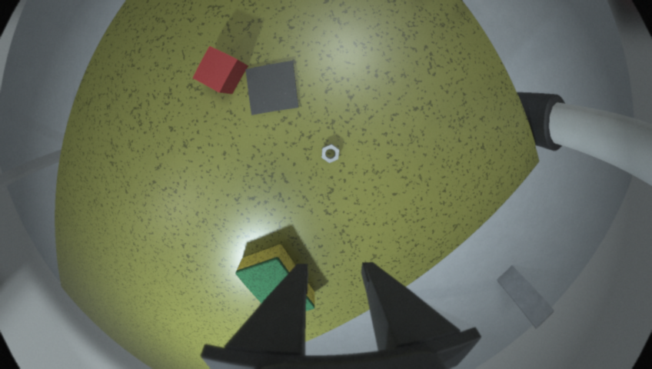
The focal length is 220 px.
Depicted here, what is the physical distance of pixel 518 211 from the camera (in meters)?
1.14

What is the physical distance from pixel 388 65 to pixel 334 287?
0.28 meters

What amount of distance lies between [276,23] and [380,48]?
0.11m

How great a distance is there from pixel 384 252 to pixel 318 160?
5.71 inches

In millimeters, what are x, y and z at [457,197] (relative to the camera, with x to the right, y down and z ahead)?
(167, 17, 248)

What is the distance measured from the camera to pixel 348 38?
185mm

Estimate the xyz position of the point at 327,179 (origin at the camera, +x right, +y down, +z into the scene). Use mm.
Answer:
(2, -5, 233)

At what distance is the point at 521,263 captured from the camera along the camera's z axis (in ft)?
4.36

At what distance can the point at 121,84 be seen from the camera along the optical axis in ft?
0.58

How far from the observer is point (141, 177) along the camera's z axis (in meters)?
0.22

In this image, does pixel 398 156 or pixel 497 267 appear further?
pixel 497 267

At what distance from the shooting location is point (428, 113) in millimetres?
212

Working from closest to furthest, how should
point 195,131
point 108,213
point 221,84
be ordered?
point 221,84, point 195,131, point 108,213

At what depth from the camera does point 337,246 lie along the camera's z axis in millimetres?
262

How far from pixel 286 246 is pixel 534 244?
7.092 feet

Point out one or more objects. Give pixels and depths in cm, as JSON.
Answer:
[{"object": "nut", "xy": [332, 157], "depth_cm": 21.9}, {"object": "cube", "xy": [220, 71], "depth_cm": 16.1}, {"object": "tile", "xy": [272, 88], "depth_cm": 19.6}, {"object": "sponge", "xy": [268, 273], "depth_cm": 23.5}]

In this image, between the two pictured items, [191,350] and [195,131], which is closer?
[195,131]

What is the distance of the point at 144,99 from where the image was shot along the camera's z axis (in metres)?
0.19
